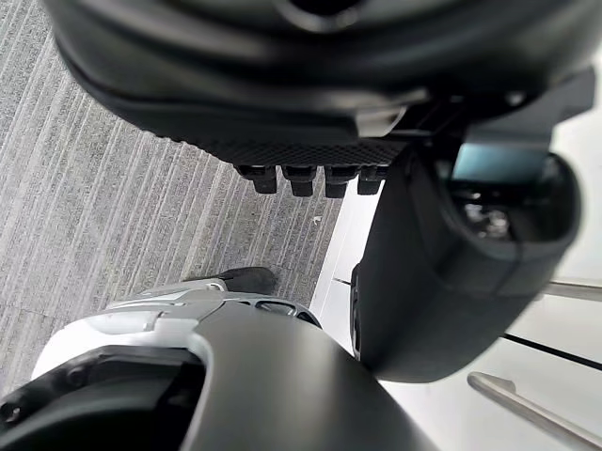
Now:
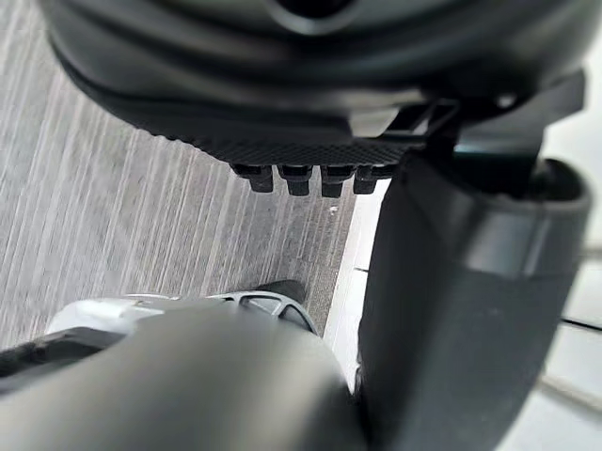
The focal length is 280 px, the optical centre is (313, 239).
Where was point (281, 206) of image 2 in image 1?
[266, 211]
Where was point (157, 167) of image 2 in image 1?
[139, 161]
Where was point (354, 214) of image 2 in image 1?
[336, 225]
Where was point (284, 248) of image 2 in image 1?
[265, 254]
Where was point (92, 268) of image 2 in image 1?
[58, 261]
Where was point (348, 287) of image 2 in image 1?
[326, 296]
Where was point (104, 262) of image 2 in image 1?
[72, 256]
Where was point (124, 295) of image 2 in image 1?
[91, 292]
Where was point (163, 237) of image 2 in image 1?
[138, 234]
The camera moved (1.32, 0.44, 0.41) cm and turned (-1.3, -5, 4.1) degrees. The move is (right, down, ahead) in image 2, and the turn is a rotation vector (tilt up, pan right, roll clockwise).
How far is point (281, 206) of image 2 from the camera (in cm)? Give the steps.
Match in image 1: (266, 211)
Lens distortion: small
With the camera's turn undone = (266, 211) rotated by (1.3, 5, -4.1) degrees = (289, 207)
Shift in x = 289 - 281 = 8 px, too small to triangulate
Depth ≈ 59.0 cm
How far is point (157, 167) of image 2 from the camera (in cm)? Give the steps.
Match in image 1: (139, 161)
Lens distortion: small
With the camera's turn undone = (139, 161) rotated by (1.3, 5, -4.1) degrees = (165, 169)
Shift in x = 165 - 157 = 8 px, too small to triangulate
Depth ≈ 55.0 cm
